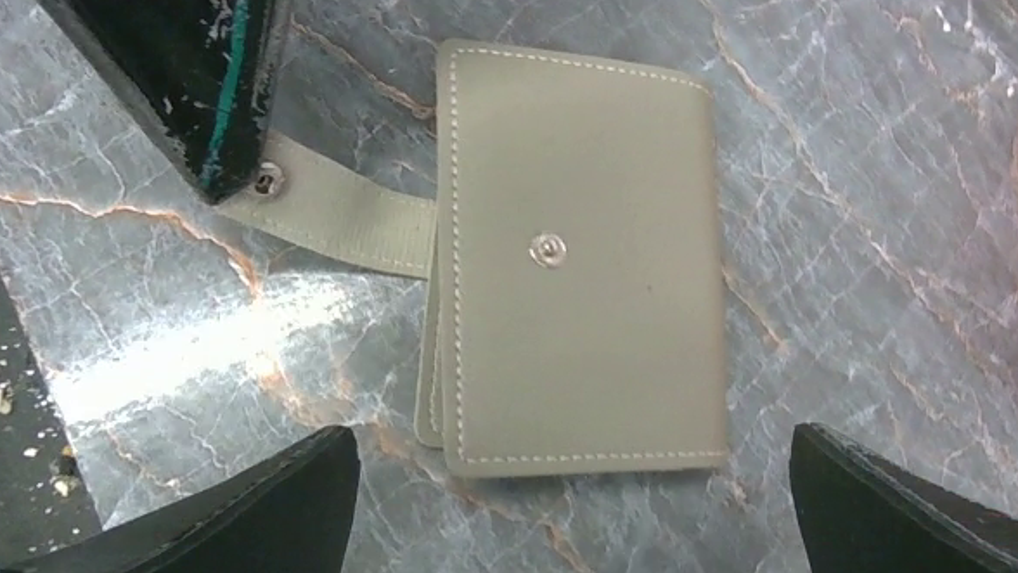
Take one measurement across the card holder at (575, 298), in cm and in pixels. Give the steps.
Physical size ~ 10.4 cm
Opposite edges: (465, 41), (482, 477)
Size in the image = sqrt((482 - 465)**2 + (477 - 41)**2) = 436 px
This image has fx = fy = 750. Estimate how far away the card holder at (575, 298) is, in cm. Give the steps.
Distance = focal length * physical size / size in the image = 750 * 10.4 / 436 = 17.9 cm
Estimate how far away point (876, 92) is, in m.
0.241
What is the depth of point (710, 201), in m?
0.202
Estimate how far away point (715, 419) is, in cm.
19.4
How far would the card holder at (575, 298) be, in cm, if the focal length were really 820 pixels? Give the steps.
Distance = focal length * physical size / size in the image = 820 * 10.4 / 436 = 19.6 cm
